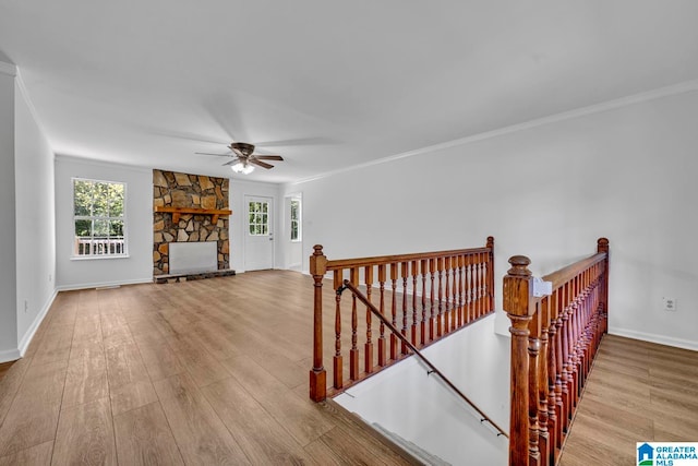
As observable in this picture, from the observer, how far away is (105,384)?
2.09m

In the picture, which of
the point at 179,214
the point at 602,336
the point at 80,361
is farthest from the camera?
the point at 179,214

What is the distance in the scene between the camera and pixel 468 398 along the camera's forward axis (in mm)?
3213

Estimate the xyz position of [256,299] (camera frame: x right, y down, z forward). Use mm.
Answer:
(-1436, 1037, 4570)

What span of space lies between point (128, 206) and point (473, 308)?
6406 mm

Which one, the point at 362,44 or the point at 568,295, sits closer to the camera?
the point at 568,295

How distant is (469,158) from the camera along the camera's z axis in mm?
4090

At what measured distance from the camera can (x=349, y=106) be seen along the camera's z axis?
306 cm

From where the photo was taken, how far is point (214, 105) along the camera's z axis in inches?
118

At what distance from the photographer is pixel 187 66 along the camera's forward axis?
2.31 meters

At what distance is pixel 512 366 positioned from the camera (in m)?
1.14

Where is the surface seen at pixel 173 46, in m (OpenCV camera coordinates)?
(-1.24, -1.32, 2.08)

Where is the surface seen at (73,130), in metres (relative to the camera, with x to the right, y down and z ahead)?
(-3.57, -1.33, 3.80)

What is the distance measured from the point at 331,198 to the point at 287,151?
6.08ft

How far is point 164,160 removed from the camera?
5332mm

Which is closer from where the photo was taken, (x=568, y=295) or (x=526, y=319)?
(x=526, y=319)

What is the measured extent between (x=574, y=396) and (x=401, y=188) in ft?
12.0

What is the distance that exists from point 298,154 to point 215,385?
372 cm

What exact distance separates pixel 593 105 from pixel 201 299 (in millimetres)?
5597

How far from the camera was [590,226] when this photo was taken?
310 cm

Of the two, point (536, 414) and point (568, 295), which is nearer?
point (536, 414)

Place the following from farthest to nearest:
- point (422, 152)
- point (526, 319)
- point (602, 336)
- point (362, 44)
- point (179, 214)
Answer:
point (179, 214)
point (422, 152)
point (602, 336)
point (362, 44)
point (526, 319)

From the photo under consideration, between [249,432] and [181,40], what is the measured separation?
2527 mm
